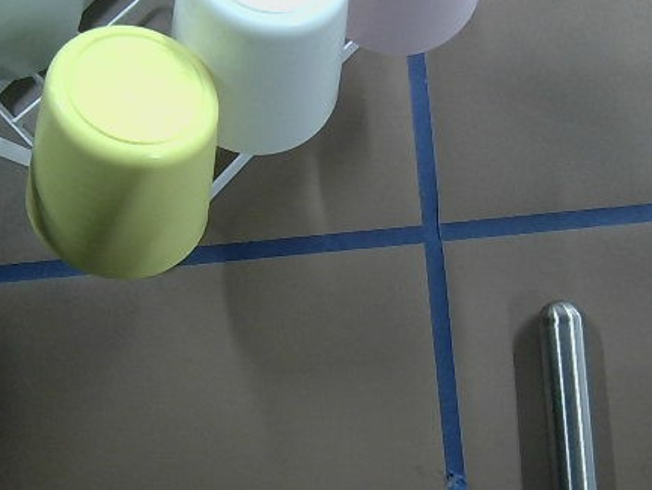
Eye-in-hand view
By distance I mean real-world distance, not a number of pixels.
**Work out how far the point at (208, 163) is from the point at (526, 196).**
About 18.9 centimetres, straight-line.

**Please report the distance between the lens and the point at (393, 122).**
About 38.6 centimetres from the camera.

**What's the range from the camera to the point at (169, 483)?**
Roughly 37.7 centimetres.

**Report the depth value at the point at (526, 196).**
Approximately 37.7 centimetres.

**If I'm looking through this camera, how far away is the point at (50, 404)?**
I'd say 38.7 centimetres.

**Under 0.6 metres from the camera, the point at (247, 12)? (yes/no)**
yes

